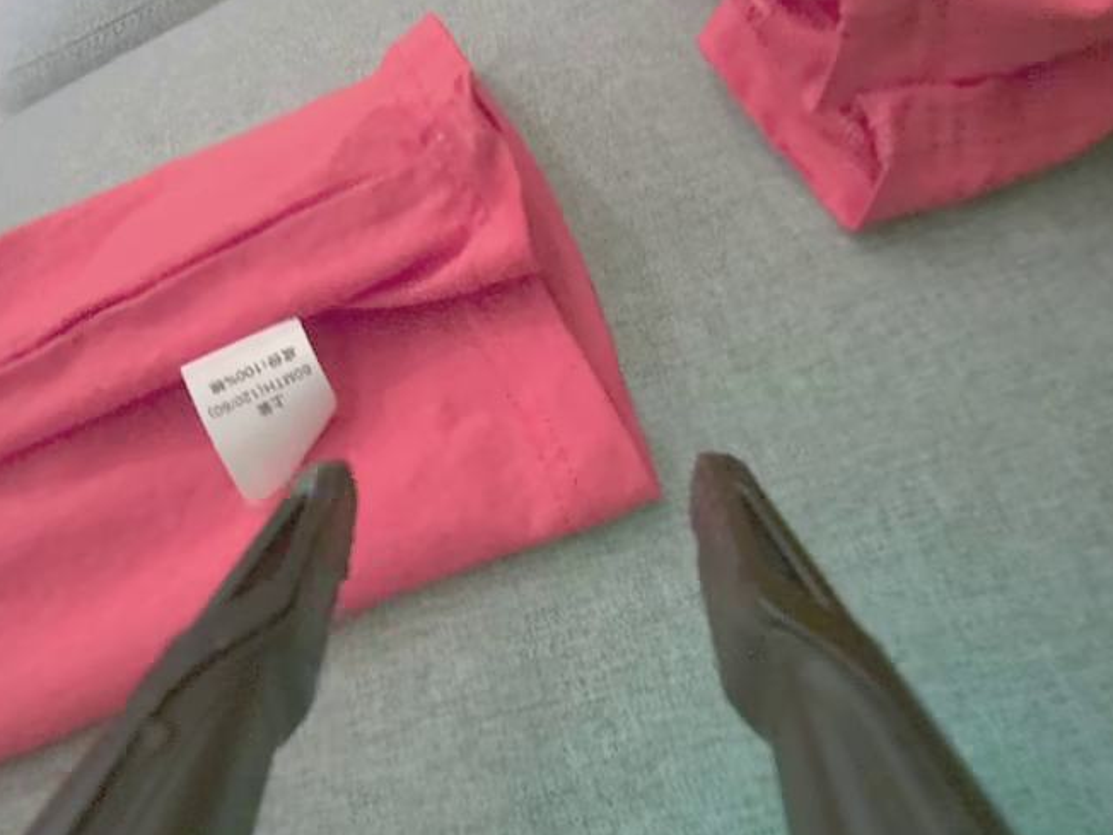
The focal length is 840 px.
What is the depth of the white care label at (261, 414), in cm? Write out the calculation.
True span ≈ 2.5 cm
Edge pixels: (211, 438), (328, 383)
Apparent span = √((328 − 211)² + (438 − 383)²) = 129 px
Depth = focal length × true span ÷ apparent span = 840 × 2.5 ÷ 129 = 16.3 cm
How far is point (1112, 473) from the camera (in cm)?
13.1
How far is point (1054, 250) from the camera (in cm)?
15.0
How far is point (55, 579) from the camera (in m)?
0.18
